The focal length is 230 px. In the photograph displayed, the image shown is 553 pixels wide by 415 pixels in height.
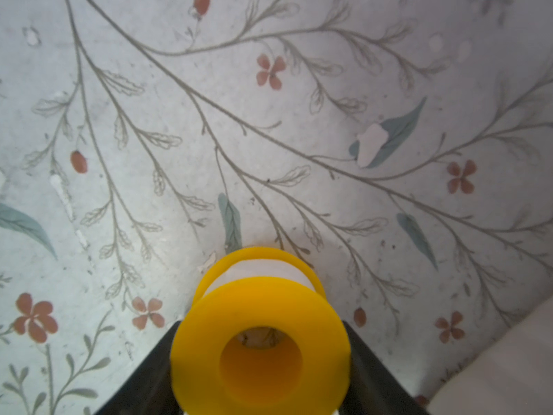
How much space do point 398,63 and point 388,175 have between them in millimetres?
40

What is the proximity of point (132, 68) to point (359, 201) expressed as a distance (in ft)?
0.330

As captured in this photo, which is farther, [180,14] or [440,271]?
[440,271]

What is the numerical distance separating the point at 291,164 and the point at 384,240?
1.96 inches

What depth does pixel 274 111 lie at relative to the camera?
0.090 meters

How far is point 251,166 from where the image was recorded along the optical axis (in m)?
0.092

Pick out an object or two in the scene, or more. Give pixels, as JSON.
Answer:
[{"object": "yellow sealing tape spool", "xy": [259, 363]}]

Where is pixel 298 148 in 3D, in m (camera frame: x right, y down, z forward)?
(0.009, -0.022, 0.093)

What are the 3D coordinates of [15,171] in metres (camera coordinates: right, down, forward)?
(-0.100, -0.013, 0.081)

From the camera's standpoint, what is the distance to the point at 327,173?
0.096 meters

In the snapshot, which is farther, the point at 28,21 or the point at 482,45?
the point at 482,45

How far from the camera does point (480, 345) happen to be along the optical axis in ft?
0.370

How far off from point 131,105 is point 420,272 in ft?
0.441

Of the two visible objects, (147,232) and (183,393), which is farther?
(147,232)

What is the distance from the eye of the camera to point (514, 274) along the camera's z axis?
11.1 cm

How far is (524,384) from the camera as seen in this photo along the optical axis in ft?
0.288

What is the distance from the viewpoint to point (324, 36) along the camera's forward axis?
0.088 metres

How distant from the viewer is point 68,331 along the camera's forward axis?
92 millimetres
